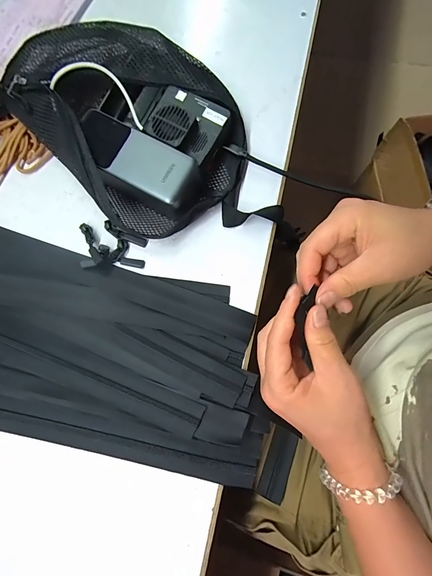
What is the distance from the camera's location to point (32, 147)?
0.351 meters

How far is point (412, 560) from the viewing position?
227 mm

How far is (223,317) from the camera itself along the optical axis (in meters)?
0.306

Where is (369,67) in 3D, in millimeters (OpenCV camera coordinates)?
(695, -1000, 1379)

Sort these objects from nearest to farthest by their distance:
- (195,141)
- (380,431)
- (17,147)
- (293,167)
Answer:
(380,431), (195,141), (17,147), (293,167)

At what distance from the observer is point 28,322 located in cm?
30.1

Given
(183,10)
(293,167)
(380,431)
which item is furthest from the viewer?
(293,167)

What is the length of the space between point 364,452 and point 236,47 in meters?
0.478

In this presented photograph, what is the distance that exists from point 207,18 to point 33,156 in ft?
0.958

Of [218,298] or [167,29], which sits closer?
[218,298]

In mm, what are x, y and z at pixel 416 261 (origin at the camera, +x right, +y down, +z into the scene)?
(148, -20, 225)

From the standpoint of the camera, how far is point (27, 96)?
31.9 centimetres

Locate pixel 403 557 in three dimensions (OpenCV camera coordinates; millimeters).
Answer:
(141, 203, 229)

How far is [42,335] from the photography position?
0.296m

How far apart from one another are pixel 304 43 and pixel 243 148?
184 mm

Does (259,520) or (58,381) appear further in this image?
(259,520)

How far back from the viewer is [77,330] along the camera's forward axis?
297 mm

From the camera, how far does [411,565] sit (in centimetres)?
22.6

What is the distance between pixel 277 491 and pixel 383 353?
209 mm

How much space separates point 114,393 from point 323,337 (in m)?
0.193

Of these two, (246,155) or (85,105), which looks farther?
(85,105)

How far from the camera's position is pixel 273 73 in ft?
1.243

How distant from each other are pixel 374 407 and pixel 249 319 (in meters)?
0.144
